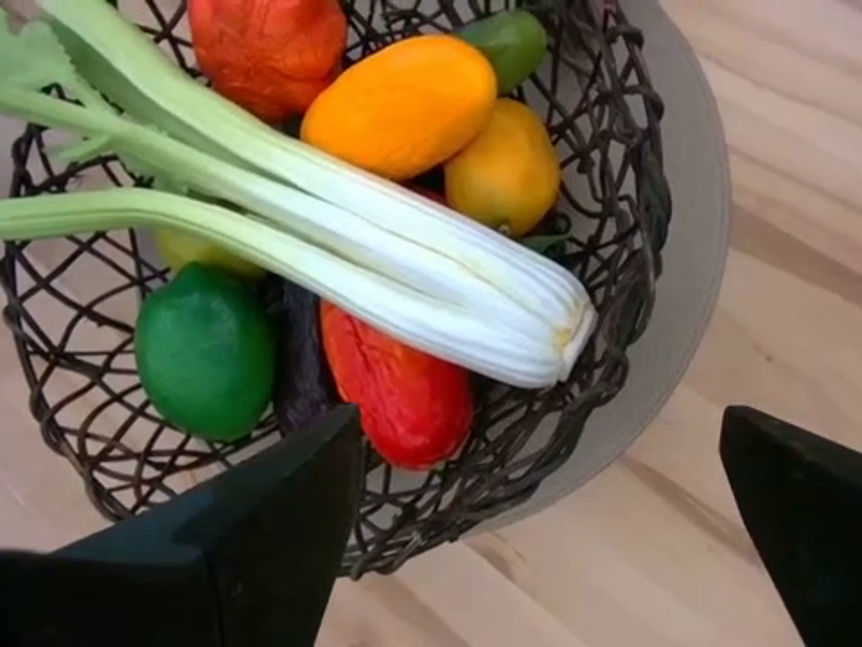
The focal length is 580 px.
**Question:** If this photo were flipped upside down, would the green-white leek appear above the red pepper @ (397, 394)?
(A) yes
(B) no
**Answer:** B

**Question:** Would the test x < width / 2 evaluate to true for the green pepper @ (205, 351)?
(A) yes
(B) no
**Answer:** A

**Question:** Which side of the green pepper @ (205, 351), left or right as the camera sees it, would you poke so that it slides farther from the green-white leek?
(A) right
(B) left
**Answer:** A

